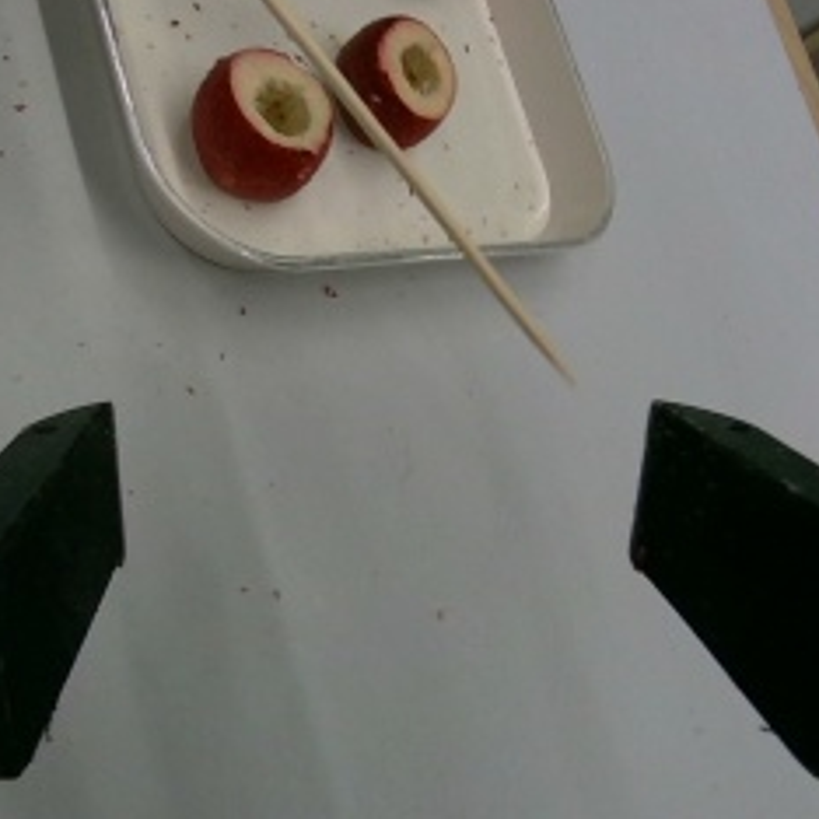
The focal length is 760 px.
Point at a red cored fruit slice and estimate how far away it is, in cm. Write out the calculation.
Pixel: (264, 106)
Endpoints: (262, 50), (262, 201)
Span in the image = 201 − 50 = 151 px
Real span ≈ 3.1 cm
Depth = focal length × real span ÷ span in the image = 760 × 3.1 ÷ 151 = 15.6 cm
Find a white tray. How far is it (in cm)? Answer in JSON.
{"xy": [516, 162], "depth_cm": 23.0}
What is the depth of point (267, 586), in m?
0.15
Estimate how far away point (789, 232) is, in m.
0.32
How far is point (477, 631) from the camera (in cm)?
18.0
